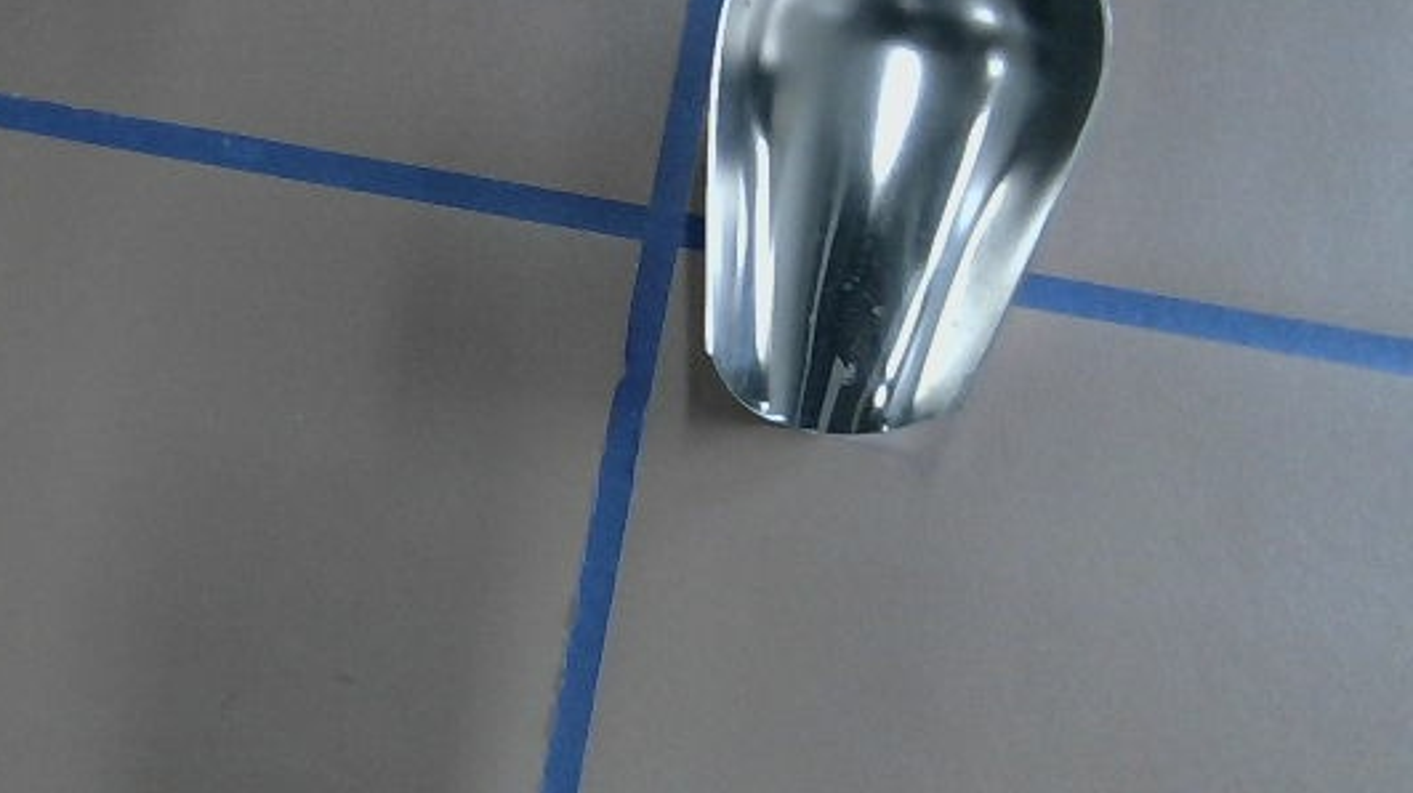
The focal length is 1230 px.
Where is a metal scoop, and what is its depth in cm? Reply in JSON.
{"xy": [914, 35], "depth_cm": 31.3}
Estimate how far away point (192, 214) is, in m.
0.348
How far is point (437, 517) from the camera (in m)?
0.339
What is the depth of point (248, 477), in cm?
34.1
